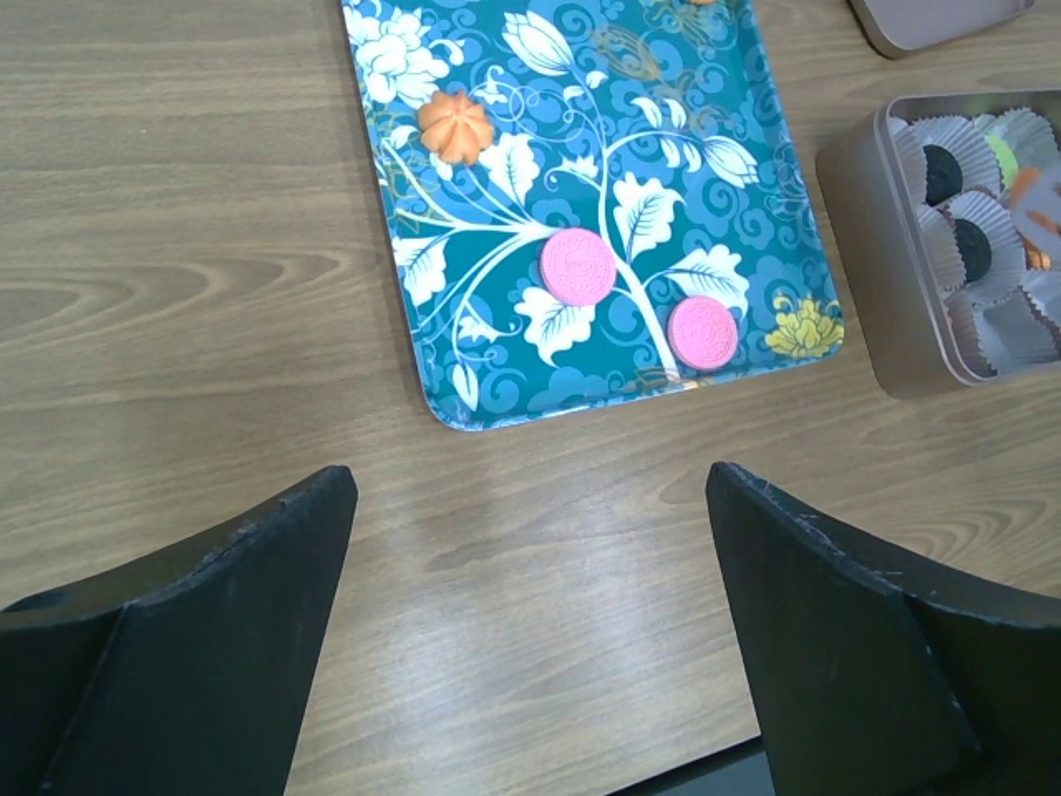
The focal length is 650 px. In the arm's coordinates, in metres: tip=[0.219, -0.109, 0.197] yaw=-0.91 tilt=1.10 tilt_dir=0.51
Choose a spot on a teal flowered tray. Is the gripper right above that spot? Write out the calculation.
Teal flowered tray: at (635, 115)
Going straight down, the gripper lands at: (433, 510)
Gap right in the picture: about 0.117 m
Gap up in the picture: about 0.238 m
Picture right, in the arm's axes = (cos(yaw), sin(yaw)) = (cos(-0.91), sin(-0.91)) = (0.614, -0.790)
Picture up, in the arm's axes = (-sin(yaw), cos(yaw)) = (0.790, 0.614)
Move = gap right * picture right + gap up * picture up = 0.117 * (0.614, -0.790) + 0.238 * (0.790, 0.614) = (0.260, 0.054) m
Goal = tip + move = (0.219, -0.109) + (0.260, 0.054) = (0.479, -0.055) m
Distance to move = sqrt(0.260^2 + 0.054^2) = 0.266 m
Lined up (within 0.02 m)? 0.266 >= 0.02, so no
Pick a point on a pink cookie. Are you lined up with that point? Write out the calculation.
Pink cookie: at (576, 264)
Going straight down, the gripper lands at: (433, 510)
Gap right in the picture: about 0.075 m
Gap up in the picture: about 0.136 m
Picture right, in the arm's axes = (cos(yaw), sin(yaw)) = (cos(-0.91), sin(-0.91)) = (0.614, -0.790)
Picture up, in the arm's axes = (-sin(yaw), cos(yaw)) = (0.790, 0.614)
Move = gap right * picture right + gap up * picture up = 0.075 * (0.614, -0.790) + 0.136 * (0.790, 0.614) = (0.153, 0.024) m
Goal = tip + move = (0.219, -0.109) + (0.153, 0.024) = (0.372, -0.085) m
Distance to move = sqrt(0.153^2 + 0.024^2) = 0.155 m
Lined up (within 0.02 m)? 0.155 >= 0.02, so no
